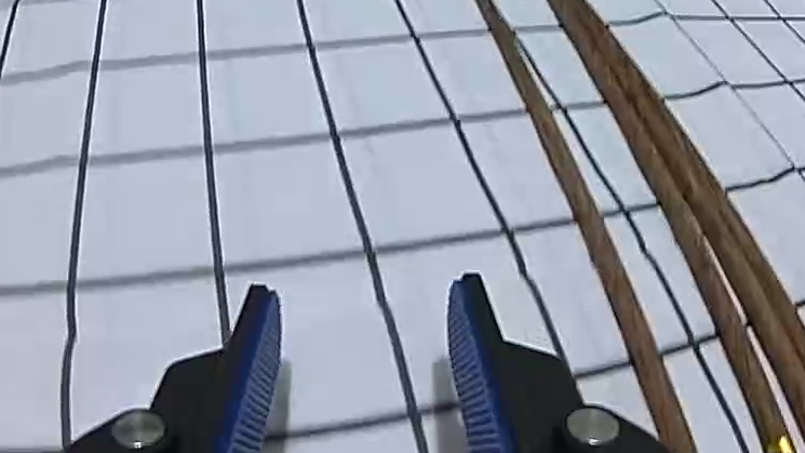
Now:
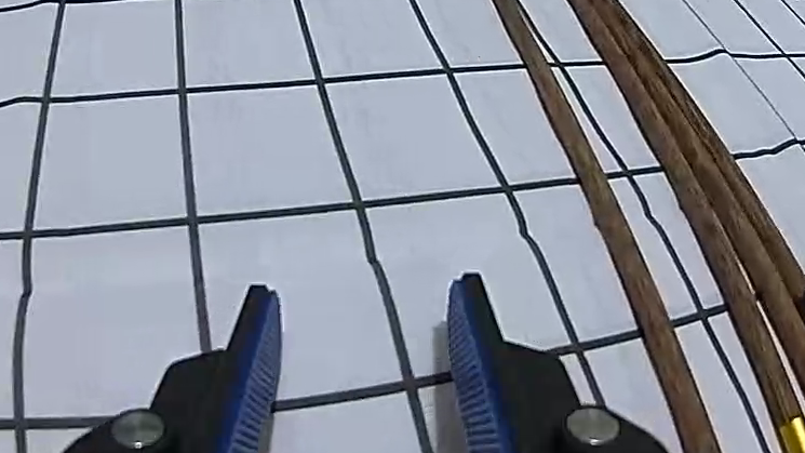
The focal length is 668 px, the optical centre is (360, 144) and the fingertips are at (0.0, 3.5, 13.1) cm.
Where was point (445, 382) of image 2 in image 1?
[446, 408]
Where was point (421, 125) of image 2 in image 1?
[429, 174]
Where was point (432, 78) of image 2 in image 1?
[440, 128]
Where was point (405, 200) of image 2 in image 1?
[413, 246]
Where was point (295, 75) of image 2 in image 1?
[311, 130]
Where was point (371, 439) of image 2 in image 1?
out of view
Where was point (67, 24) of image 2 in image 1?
[101, 84]
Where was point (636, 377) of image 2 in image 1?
[627, 404]
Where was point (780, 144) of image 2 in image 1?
[777, 173]
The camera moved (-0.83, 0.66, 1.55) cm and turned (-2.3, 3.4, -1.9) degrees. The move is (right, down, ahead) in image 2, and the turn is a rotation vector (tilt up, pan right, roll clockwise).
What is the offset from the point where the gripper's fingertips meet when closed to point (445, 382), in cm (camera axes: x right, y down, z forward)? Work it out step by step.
Same point in image 1: (446, 408)
Lens distortion: significant, but it mostly cancels in the depth
With the camera's turn undone = (446, 408) rotated by (2.3, -3.4, 1.9) degrees = (397, 378)
Shift in x = 397 - 445 = -48 px
Pixels from centre = 397 - 360 = 37 px
Depth = (focal length · move right - pixels from centre · move ahead) / shift = (668 · (-0.83) - 37 · 1.55) / (-48) = (-554.44 - 57.35) / (-48) = -611.79 / (-48) = 12.7 cm
Right of the camera ≈ 1.7 cm
Down from the camera ≈ 4.8 cm
Offset = (right, down, depth) - fingertips = (1.7, 4.8, 12.7) - (0.0, 3.5, 13.1) = (1.7, 1.3, -0.4) cm
Between the fingers? maybe
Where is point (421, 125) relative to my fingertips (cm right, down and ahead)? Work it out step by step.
Same point in image 1: (429, 174)
Lens distortion: small
With the camera's turn undone = (429, 174) rotated by (2.3, -3.4, 1.9) degrees = (389, 149)
Shift in x = 389 - 421 = -32 px
Pixels from centre = 389 - 360 = 29 px
Depth = (focal length · move right - pixels from centre · move ahead) / shift = (668 · (-0.83) - 29 · 1.55) / (-32) = (-554.44 - 44.95) / (-32) = -599.39 / (-32) = 18.7 cm
Right of the camera = (x - centre x) · depth / focal length = (421 - 360) · 18.7 / 668 = 1.7 cm
Down from the camera = (y - centre y) · depth / focal length = (125 - 144) · 18.7 / 668 = -0.5 cm
Offset = (right, down, depth) - fingertips = (1.7, -0.5, 18.7) - (0.0, 3.5, 13.1) = (1.7, -4.0, 5.6) cm
Between the fingers? no
